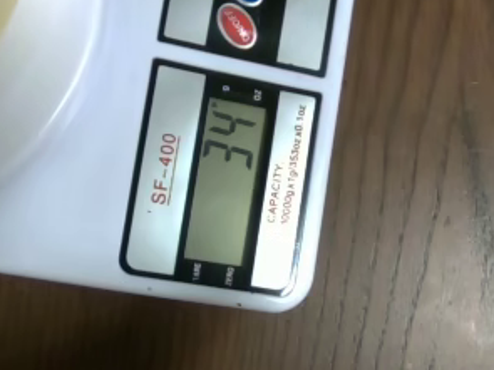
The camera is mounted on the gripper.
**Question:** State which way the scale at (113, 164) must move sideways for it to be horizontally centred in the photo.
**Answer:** Right

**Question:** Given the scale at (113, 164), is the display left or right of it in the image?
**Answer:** Right

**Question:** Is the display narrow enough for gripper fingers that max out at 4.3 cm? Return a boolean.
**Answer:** True

